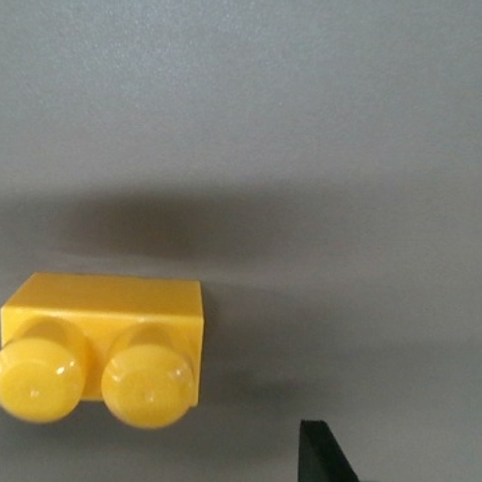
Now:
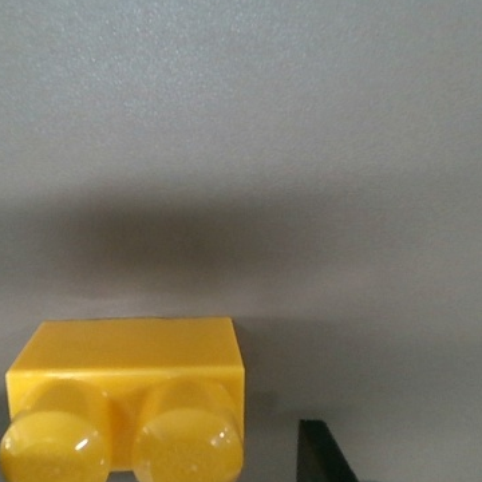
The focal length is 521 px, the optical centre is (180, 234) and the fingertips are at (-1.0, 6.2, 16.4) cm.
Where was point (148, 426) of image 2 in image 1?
[116, 358]
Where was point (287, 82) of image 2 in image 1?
[263, 78]
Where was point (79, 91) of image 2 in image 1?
[81, 72]
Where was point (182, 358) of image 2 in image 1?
[152, 307]
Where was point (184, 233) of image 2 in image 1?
[164, 205]
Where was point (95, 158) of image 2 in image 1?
[91, 132]
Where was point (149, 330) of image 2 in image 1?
[126, 284]
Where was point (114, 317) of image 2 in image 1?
[97, 273]
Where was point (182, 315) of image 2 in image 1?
[157, 276]
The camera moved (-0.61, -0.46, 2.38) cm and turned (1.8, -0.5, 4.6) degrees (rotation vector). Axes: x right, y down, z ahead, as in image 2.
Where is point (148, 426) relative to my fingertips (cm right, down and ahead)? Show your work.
Match in image 1: (116, 358)
Lens distortion: small
Corrected for the turn = (116, 358) rotated by (-1.8, 0.5, -4.6) degrees = (131, 380)
Shift in y = 380 - 426 = -46 px
Pixels from centre = 380 - 234 = 146 px
Depth = (focal length · move down - pixels from centre · move ahead) / shift = (521 · (-0.46) - 146 · 2.38) / (-46) = (-239.66 - 347.48) / (-46) = -587.14 / (-46) = 12.8 cm
Right of the camera = (x - centre x) · depth / focal length = (148 - 180) · 12.8 / 521 = -0.8 cm
Down from the camera = (y - centre y) · depth / focal length = (426 - 234) · 12.8 / 521 = 4.7 cm
Offset = (right, down, depth) - fingertips = (-0.8, 4.7, 12.8) - (-1.0, 6.2, 16.4) = (0.2, -1.5, -3.6) cm
Would the fingertips close on that exact spot? maybe
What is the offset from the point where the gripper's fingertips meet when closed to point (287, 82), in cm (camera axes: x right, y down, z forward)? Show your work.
Match in image 1: (263, 78)
Lens distortion: small
Corrected for the turn = (263, 78) rotated by (-1.8, 0.5, -4.6) degrees = (255, 89)
Shift in x = 255 - 287 = -32 px
Pixels from centre = 255 - 180 = 75 px
Depth = (focal length · move right - pixels from centre · move ahead) / shift = (521 · (-0.61) - 75 · 2.38) / (-32) = (-317.81 - 178.5) / (-32) = -496.31 / (-32) = 15.5 cm
Right of the camera = (x - centre x) · depth / focal length = (287 - 180) · 15.5 / 521 = 3.2 cm
Down from the camera = (y - centre y) · depth / focal length = (82 - 234) · 15.5 / 521 = -4.5 cm
Offset = (right, down, depth) - fingertips = (3.2, -4.5, 15.5) - (-1.0, 6.2, 16.4) = (4.2, -10.7, -0.9) cm
Would the fingertips close on that exact spot? no
